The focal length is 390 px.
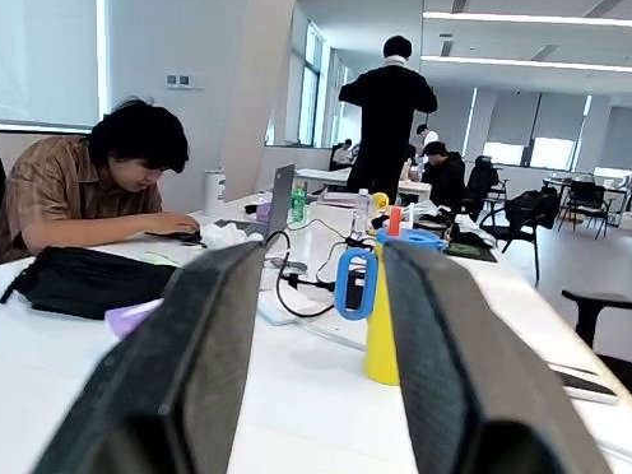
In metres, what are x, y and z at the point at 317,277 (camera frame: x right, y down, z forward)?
(0.004, 0.092, 0.888)

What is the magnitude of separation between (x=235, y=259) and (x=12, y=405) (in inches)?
19.59

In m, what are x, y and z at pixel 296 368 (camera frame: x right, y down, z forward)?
(-0.028, 0.189, 0.553)

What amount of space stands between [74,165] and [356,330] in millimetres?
946

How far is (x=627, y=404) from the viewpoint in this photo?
0.542m

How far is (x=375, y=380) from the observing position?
0.546m

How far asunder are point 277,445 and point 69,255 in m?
0.526

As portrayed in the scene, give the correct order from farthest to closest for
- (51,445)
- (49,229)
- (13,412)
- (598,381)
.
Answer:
(49,229) → (598,381) → (13,412) → (51,445)

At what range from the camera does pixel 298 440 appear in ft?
1.374

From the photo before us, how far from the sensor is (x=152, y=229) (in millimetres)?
1063

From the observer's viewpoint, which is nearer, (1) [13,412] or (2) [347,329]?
(1) [13,412]

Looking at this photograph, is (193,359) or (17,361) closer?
(193,359)

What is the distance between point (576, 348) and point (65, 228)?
1.136m

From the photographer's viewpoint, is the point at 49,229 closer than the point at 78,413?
No

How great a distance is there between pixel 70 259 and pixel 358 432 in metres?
0.574

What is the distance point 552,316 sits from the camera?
2.773 ft

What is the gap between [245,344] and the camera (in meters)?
0.079

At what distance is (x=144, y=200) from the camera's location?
132.0 centimetres

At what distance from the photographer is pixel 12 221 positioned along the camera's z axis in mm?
952

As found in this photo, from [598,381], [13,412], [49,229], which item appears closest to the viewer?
[13,412]

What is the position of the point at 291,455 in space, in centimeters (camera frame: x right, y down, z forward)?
(-2.6, 22.5, 39.7)

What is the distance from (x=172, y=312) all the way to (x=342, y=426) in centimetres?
44.2

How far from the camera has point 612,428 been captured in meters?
0.486
